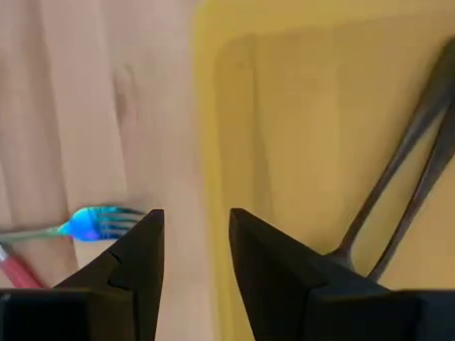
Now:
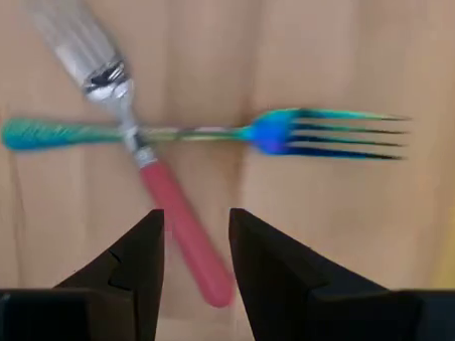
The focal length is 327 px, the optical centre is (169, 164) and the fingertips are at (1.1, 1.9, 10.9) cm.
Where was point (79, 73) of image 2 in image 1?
out of view
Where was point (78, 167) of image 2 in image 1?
out of view
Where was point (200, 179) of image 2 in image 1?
[45, 264]
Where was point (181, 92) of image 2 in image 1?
[21, 200]
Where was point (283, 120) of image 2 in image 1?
[89, 215]
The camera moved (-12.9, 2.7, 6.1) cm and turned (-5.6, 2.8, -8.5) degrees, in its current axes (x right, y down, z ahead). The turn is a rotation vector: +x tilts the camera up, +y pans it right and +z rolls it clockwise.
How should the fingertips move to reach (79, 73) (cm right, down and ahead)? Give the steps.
In image 1: out of view, so can't triangulate
Depth by eye ≈ 17.5 cm
Right of the camera = (x − centre x) × depth ÷ focal length = (79 − 169) × 17.5 ÷ 327 = -4.8 cm
Down from the camera = (y − centre y) × depth ÷ focal length = (73 − 164) × 17.5 ÷ 327 = -4.9 cm
From the fingertips = (right, down, depth) − fingertips = (-4.8, -4.9, 17.5) − (1.1, 1.9, 10.9) = (-5.9, -6.8, 6.6) cm
Between the fingers? no
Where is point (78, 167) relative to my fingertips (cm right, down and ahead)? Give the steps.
In image 1: out of view, so can't triangulate
Depth by eye ≈ 18.7 cm
Right of the camera = (x − centre x) × depth ÷ focal length = (78 − 169) × 18.7 ÷ 327 = -5.2 cm
Down from the camera = (y − centre y) × depth ÷ focal length = (167 − 164) × 18.7 ÷ 327 = 0.2 cm
From the fingertips = (right, down, depth) − fingertips = (-5.2, 0.2, 18.7) − (1.1, 1.9, 10.9) = (-6.3, -1.7, 7.8) cm
Between the fingers? no
